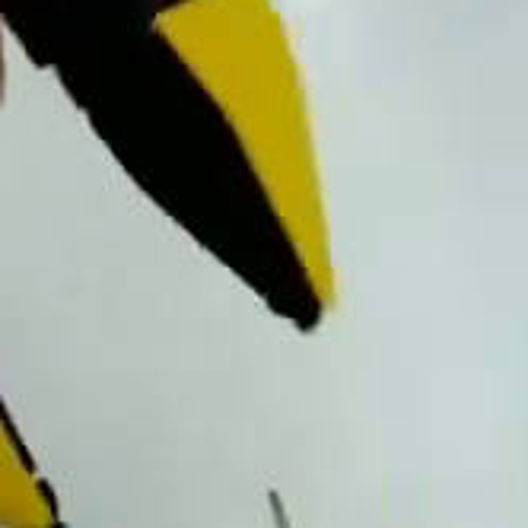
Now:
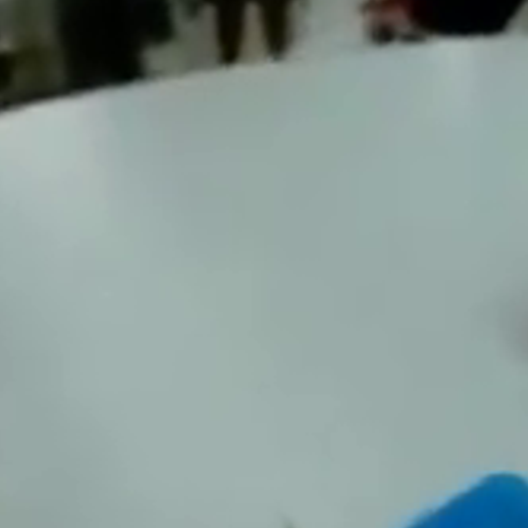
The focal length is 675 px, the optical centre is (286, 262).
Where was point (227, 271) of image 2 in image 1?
out of view
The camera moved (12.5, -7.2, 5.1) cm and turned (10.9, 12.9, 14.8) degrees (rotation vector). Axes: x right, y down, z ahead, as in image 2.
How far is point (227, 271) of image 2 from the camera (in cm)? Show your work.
In image 1: out of view, so can't triangulate
Depth: about 39.6 cm
